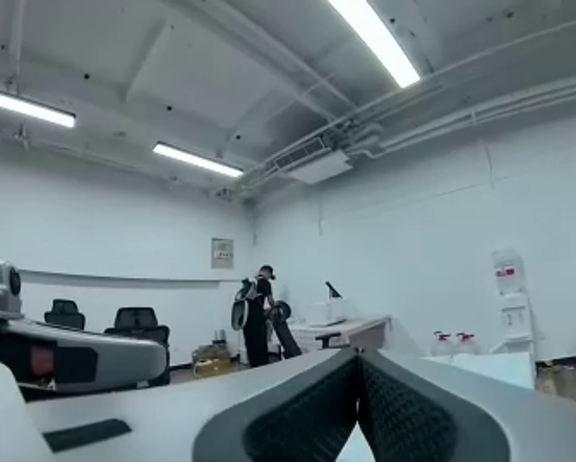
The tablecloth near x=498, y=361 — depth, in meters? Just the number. 0.729
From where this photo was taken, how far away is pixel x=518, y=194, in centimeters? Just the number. 196.7
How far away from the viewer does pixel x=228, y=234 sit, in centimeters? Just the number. 490.5
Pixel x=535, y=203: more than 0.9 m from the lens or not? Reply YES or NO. YES
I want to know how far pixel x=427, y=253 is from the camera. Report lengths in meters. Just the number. 2.686
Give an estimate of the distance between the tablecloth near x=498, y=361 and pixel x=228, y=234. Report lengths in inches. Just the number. 181.2
